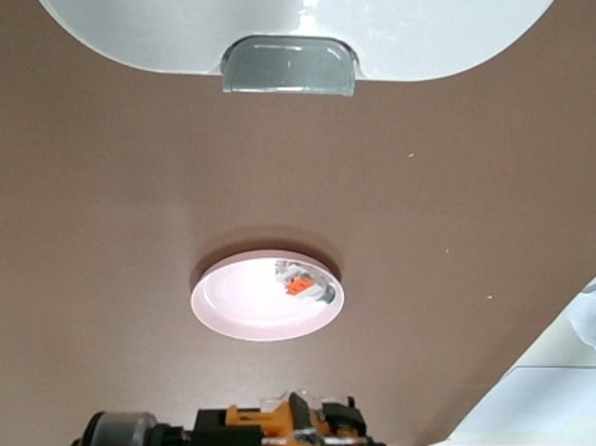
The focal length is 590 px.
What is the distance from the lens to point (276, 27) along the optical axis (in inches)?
10.63

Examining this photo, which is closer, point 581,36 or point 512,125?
point 581,36

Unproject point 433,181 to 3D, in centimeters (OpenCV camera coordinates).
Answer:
(13.2, -4.0, 58.3)

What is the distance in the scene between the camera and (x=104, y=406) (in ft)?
3.166

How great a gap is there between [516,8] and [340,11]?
3.13 inches

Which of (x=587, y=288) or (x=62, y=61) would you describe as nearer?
(x=62, y=61)

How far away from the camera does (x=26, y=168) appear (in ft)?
1.742

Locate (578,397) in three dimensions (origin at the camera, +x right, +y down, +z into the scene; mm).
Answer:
(508, 317, 1063)

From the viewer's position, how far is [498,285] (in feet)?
2.421

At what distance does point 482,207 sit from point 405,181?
0.097 metres

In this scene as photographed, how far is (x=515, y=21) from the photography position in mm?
278

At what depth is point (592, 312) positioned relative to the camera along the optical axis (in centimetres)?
80.6

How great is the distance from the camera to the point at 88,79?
18.25 inches

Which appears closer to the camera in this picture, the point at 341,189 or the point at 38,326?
the point at 341,189

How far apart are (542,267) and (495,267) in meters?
0.058

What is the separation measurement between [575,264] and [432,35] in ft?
1.728

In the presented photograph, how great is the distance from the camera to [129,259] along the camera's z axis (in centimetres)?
64.9

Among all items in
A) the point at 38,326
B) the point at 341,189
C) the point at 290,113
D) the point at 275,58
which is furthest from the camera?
the point at 38,326

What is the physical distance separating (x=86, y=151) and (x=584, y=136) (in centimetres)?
45.1

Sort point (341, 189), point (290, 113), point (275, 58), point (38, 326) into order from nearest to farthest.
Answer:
point (275, 58) → point (290, 113) → point (341, 189) → point (38, 326)

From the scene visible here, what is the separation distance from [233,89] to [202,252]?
1.244 ft

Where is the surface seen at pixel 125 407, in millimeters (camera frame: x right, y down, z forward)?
(-296, 317, 969)

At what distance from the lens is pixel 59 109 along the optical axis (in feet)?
1.590
